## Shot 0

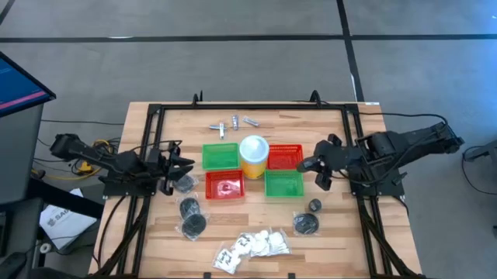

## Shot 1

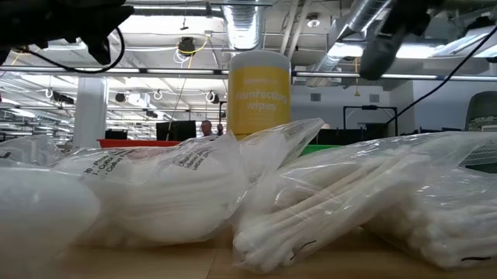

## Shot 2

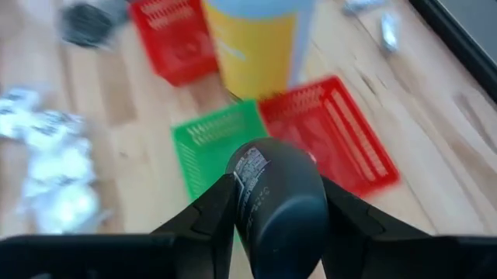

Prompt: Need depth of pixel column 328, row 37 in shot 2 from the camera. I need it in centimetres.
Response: Somewhere near 41.7 cm.

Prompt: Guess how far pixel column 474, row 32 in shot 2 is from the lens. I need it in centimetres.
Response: It's 39.7 cm away.

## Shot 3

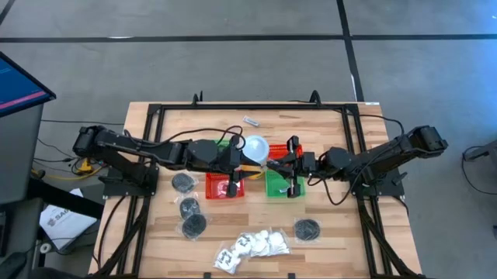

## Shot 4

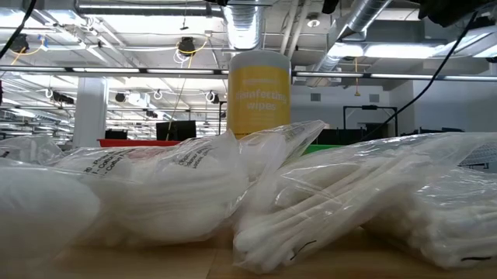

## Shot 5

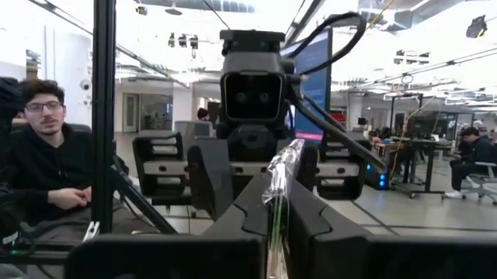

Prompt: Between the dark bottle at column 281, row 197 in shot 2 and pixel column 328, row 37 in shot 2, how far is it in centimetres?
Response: ~41.0 cm

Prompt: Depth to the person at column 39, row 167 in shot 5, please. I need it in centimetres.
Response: About 109.4 cm.

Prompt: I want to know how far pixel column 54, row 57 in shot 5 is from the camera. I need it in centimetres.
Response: Its depth is about 282.9 cm.

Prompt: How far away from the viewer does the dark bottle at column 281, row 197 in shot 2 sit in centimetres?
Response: That's 7.3 cm.

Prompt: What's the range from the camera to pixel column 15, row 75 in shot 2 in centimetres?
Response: I'd estimate 41.8 cm.

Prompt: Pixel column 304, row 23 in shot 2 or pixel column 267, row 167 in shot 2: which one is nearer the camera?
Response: Pixel column 267, row 167 in shot 2, I think.

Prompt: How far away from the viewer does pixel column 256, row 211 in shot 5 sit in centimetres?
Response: The depth is 7.1 cm.

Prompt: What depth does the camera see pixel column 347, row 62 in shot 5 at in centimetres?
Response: 432.6 cm or so.

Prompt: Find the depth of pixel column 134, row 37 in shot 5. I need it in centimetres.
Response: Around 386.8 cm.

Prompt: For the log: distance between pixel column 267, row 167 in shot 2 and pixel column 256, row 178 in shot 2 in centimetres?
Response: About 0.5 cm apart.

